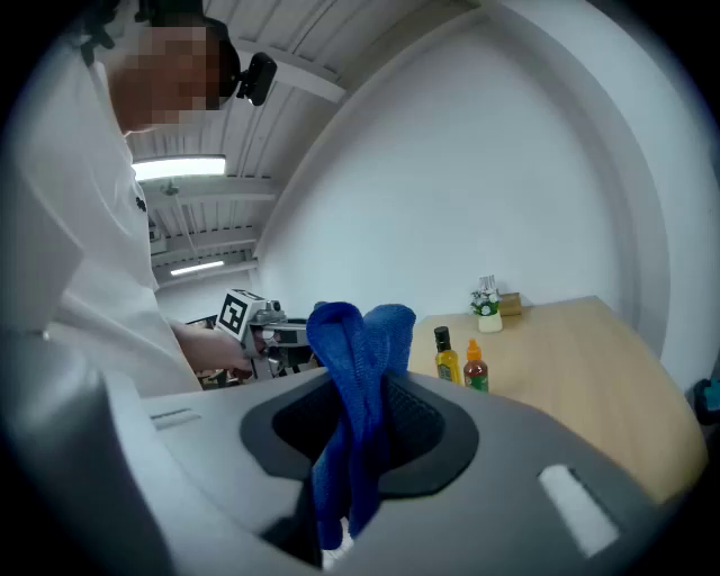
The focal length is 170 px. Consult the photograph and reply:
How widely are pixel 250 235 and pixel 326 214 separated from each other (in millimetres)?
2964

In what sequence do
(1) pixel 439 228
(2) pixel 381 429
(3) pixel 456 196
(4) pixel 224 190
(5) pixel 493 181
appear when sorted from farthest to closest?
(4) pixel 224 190 > (1) pixel 439 228 > (3) pixel 456 196 > (5) pixel 493 181 > (2) pixel 381 429

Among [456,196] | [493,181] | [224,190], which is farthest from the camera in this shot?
[224,190]

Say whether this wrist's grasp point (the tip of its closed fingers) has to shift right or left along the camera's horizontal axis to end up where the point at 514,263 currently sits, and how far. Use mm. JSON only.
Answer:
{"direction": "right", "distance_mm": 789}

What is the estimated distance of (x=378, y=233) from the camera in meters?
1.273

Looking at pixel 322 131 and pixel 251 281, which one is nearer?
pixel 322 131

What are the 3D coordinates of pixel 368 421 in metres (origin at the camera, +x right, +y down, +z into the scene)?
(0.004, 0.077, 0.081)

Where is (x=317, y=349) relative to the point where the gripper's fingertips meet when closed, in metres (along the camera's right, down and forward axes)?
(-0.017, -0.017, -0.016)

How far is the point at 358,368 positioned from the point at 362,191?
1447 millimetres

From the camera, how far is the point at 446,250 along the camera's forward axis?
0.943 m

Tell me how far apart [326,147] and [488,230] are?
5.521 ft

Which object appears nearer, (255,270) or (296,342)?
(296,342)

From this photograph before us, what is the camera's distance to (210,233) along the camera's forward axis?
2951mm

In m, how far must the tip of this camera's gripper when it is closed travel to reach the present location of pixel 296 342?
0.155

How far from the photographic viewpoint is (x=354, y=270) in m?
1.563

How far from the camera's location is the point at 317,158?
1.598 metres

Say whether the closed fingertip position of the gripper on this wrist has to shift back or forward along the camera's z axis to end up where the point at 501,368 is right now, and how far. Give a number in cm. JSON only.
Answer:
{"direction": "forward", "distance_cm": 28.2}

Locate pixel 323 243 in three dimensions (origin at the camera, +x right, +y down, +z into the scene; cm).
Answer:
(-41.7, -46.1, 183.8)

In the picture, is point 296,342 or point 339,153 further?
point 339,153

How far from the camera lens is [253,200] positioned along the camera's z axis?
264.6 cm

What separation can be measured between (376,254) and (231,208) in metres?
3.079

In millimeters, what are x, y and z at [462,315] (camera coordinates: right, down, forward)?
(598, 180, 901)

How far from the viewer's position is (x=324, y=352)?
3.54 inches

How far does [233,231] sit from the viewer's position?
129.24 inches

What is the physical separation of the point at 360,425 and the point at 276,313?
0.256 metres

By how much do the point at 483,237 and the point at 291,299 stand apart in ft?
9.412

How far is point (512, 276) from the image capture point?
27.79 inches
